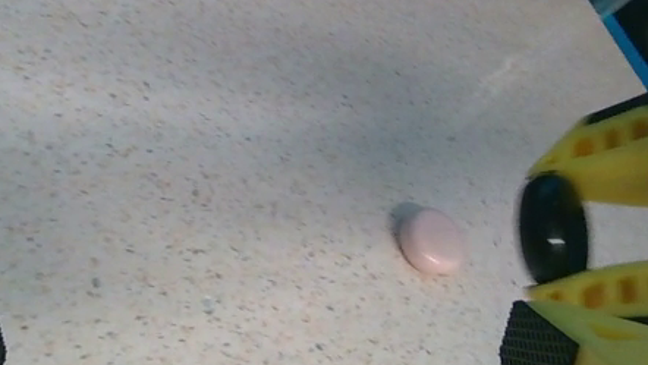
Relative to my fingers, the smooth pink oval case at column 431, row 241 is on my right.
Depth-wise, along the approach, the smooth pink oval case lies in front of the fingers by 249 mm.
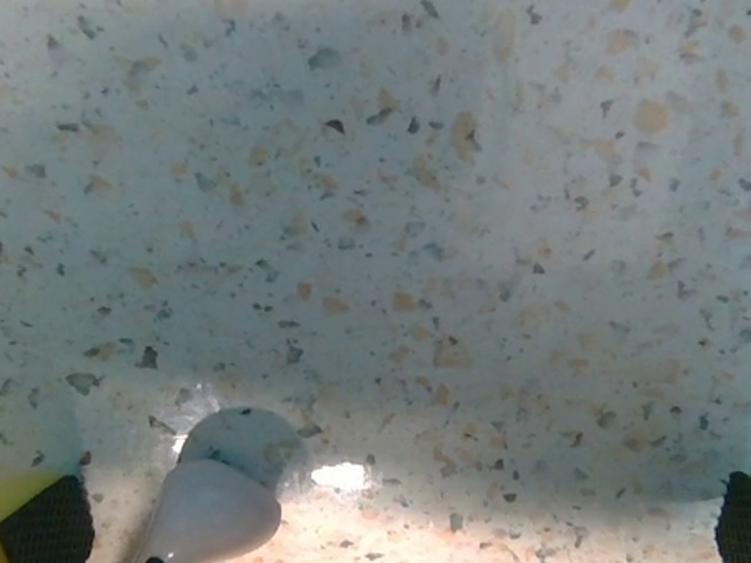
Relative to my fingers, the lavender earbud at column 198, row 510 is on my left.
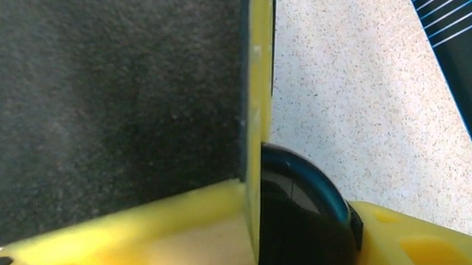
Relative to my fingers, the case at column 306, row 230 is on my right.
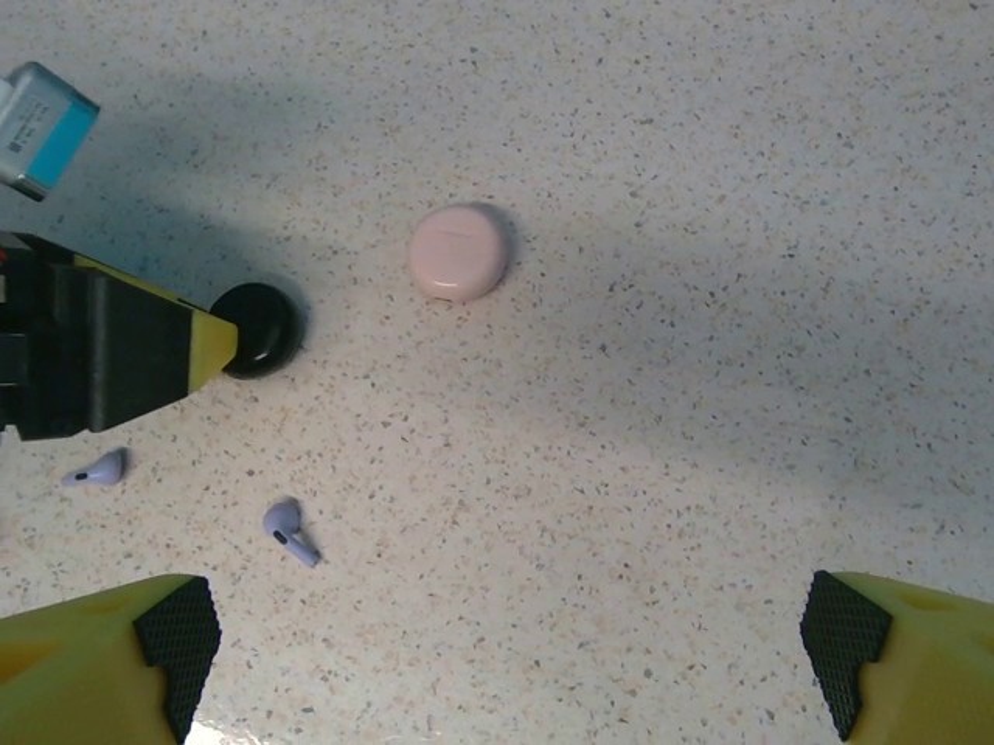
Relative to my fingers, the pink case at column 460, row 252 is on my left.
